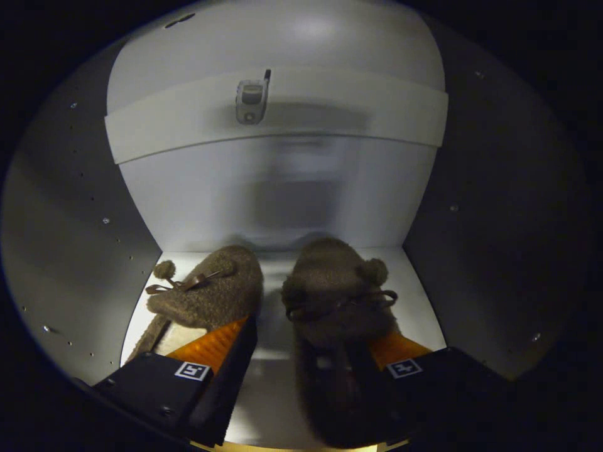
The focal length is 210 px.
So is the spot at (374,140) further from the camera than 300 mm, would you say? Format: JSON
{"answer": false}

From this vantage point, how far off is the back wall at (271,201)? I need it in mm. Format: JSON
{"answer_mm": 200}

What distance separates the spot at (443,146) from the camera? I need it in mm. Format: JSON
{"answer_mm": 146}

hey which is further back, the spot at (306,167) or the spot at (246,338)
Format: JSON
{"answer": "spot at (306,167)"}

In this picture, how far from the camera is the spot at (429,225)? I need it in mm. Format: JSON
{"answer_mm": 186}

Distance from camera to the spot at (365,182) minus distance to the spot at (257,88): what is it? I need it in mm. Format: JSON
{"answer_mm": 64}

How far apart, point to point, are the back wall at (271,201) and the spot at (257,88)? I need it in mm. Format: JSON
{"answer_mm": 123}

